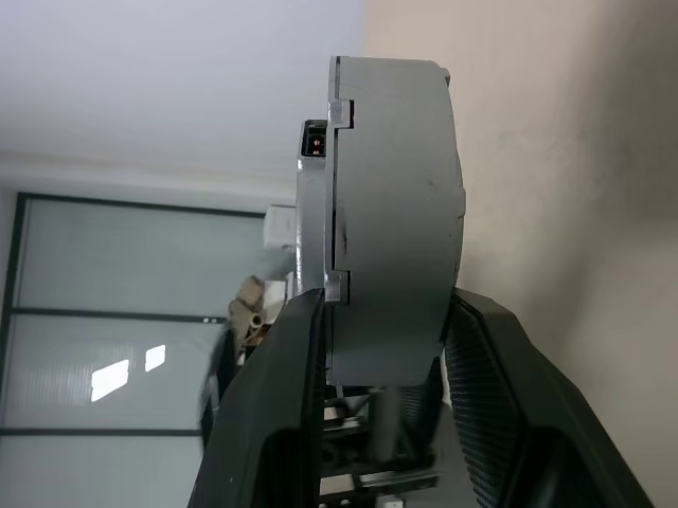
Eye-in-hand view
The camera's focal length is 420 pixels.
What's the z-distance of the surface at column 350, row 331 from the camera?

9.0 centimeters

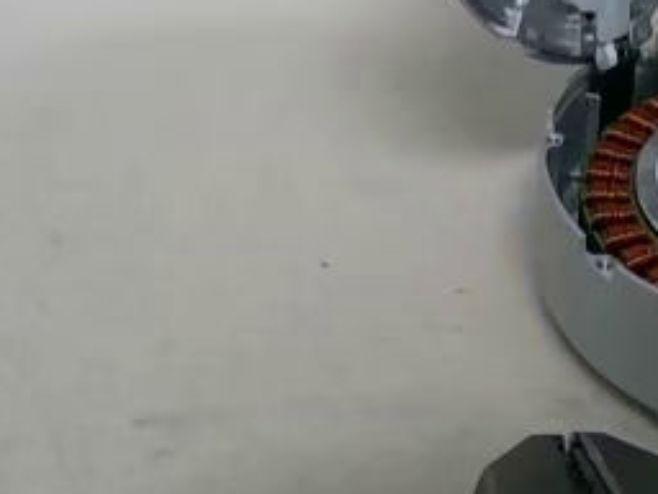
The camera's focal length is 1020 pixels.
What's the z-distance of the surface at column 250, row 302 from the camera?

19.0 centimeters

